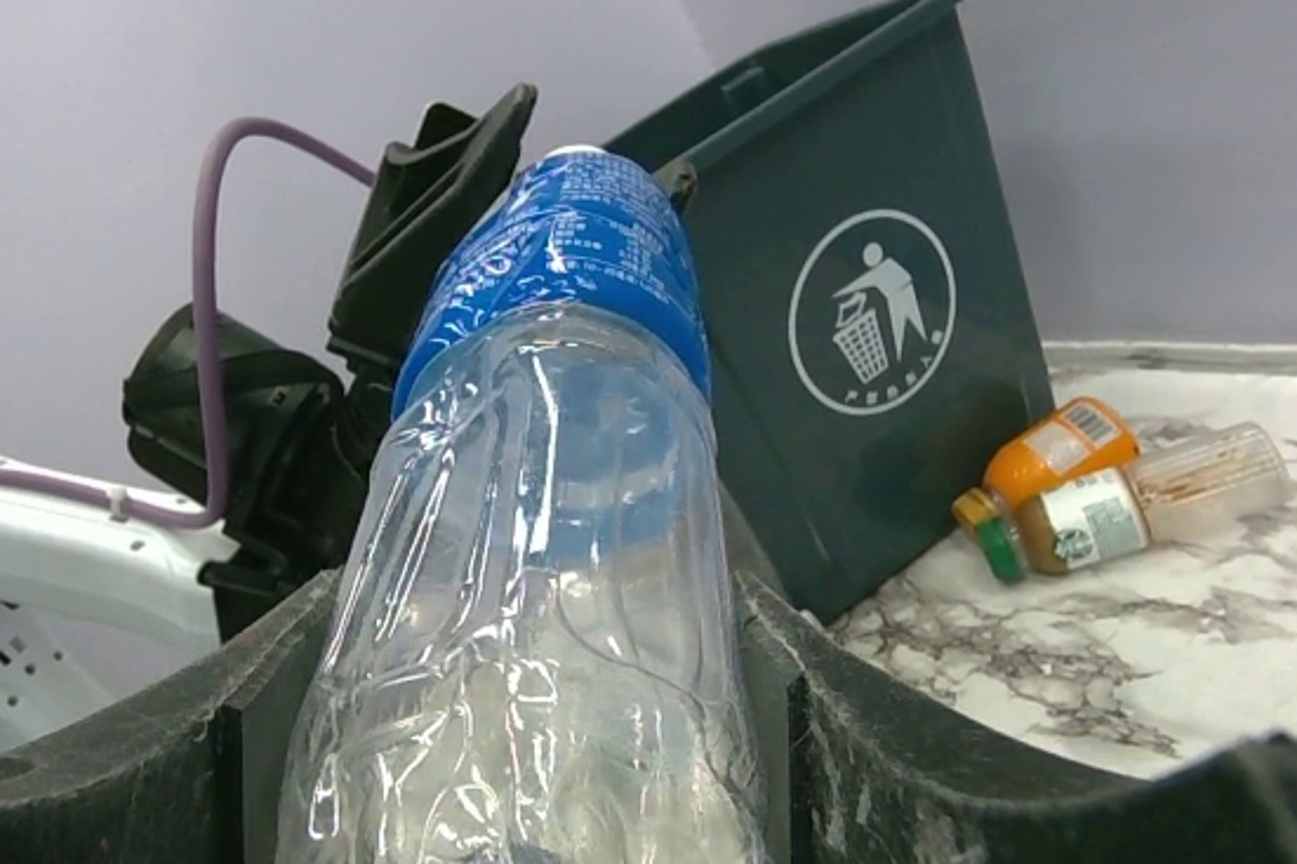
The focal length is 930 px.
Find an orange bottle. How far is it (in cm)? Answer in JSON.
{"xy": [1081, 439], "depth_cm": 60.9}
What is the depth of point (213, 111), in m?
0.747
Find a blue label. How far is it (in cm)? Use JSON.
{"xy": [584, 231], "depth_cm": 18.1}
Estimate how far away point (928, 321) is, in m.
0.609
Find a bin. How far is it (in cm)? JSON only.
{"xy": [872, 333], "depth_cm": 59.3}
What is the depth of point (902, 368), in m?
0.612
